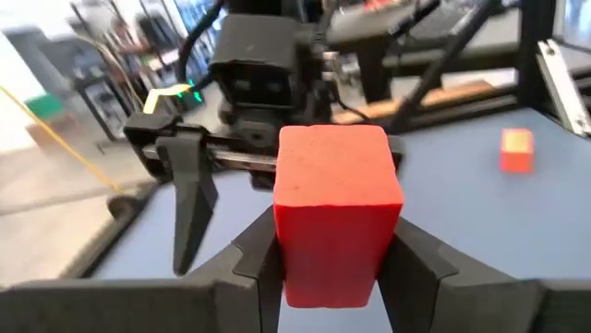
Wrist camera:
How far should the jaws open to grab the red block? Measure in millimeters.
About 30 millimetres.
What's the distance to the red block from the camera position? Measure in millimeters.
About 71 millimetres.
